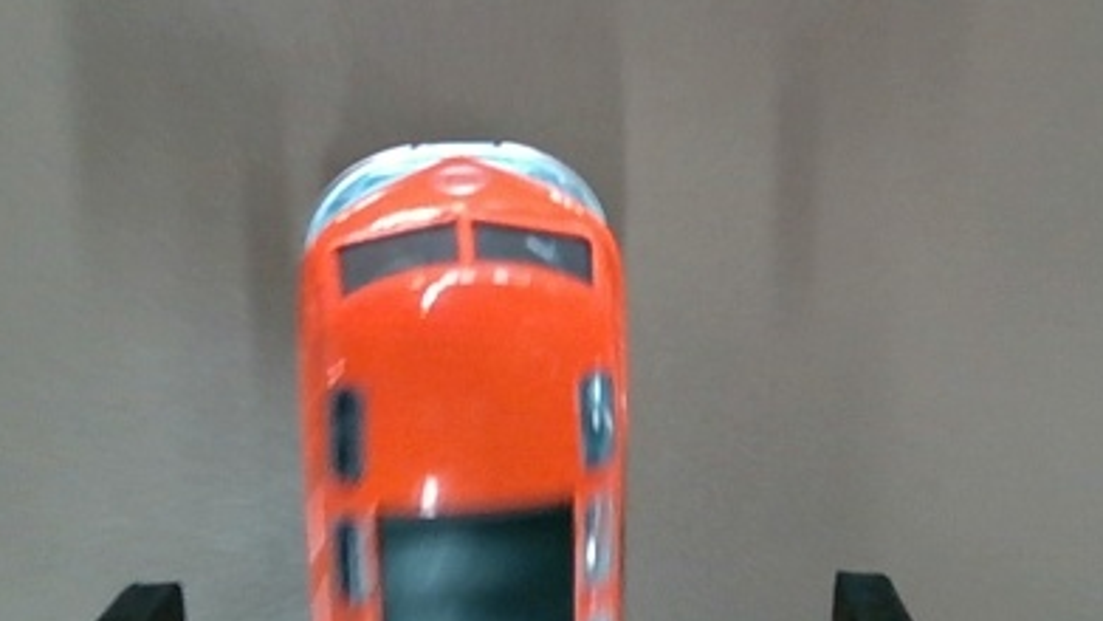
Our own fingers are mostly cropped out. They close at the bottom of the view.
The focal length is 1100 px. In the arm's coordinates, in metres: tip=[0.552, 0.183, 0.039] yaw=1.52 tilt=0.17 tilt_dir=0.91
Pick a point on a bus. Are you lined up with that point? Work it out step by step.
Bus: at (472, 486)
Where the gripper would land: (515, 600)
Error right in the picture ≈ -0.006 m
Error up in the picture ≈ 0.026 m
Picture right, in the arm's axes = (cos(yaw), sin(yaw)) = (cos(1.52), sin(1.52)) = (0.051, 0.999)
Picture up, in the arm's axes = (-sin(yaw), cos(yaw)) = (-0.999, 0.051)
Move = error right × picture right + error up × picture up = -0.006 × (0.051, 0.999) + 0.026 × (-0.999, 0.051) = (-0.026, -0.005) m
Goal = tip + move = (0.552, 0.183) + (-0.026, -0.005) = (0.526, 0.178) m
Length of the move = √((-0.026)² + (-0.005)²) = 0.026 m
Lined up (within 0.02 m)? 0.026 ≥ 0.02, so no
